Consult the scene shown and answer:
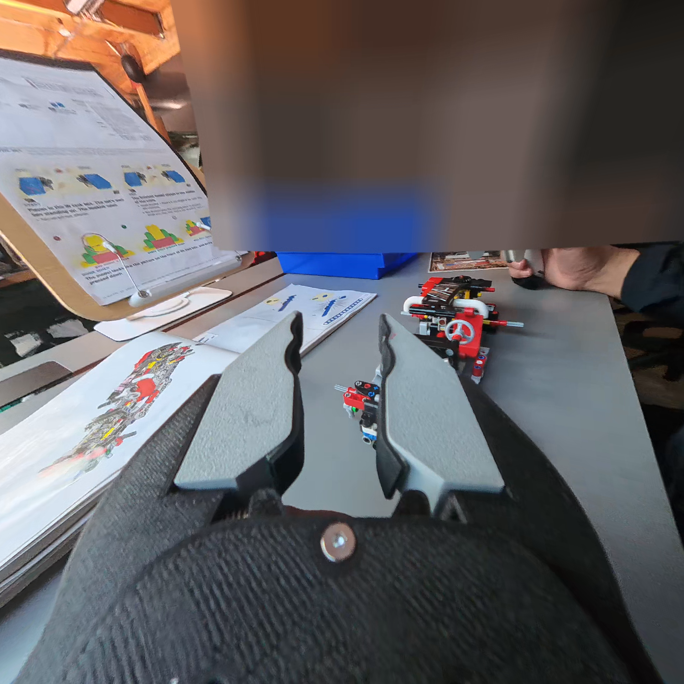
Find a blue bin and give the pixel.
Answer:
(344, 263)

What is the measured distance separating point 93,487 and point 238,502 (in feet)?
0.69

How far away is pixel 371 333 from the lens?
0.37 metres

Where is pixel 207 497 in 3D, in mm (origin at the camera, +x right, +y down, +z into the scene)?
(-28, 33, 60)

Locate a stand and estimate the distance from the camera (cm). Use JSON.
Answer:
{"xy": [92, 185], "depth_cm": 43.1}

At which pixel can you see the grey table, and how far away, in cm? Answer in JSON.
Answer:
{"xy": [555, 407], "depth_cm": 22.2}

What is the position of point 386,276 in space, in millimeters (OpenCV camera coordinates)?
(87, -128, 558)

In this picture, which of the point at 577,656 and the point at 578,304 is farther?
the point at 578,304

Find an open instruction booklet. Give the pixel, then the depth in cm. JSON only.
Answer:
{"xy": [322, 303], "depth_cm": 47.7}

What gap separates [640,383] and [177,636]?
1529 millimetres

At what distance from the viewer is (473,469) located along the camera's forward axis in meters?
0.07

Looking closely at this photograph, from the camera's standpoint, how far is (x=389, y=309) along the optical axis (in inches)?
16.70

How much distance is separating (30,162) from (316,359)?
474 millimetres

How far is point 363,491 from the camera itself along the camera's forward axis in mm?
186

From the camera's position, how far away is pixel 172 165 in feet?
1.77

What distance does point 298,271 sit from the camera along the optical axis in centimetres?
66.2

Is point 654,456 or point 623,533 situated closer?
point 623,533

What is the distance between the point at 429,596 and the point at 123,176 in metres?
0.64

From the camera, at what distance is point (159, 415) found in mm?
246

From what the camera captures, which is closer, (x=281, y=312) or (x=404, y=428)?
(x=404, y=428)

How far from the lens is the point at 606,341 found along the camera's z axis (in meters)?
0.28
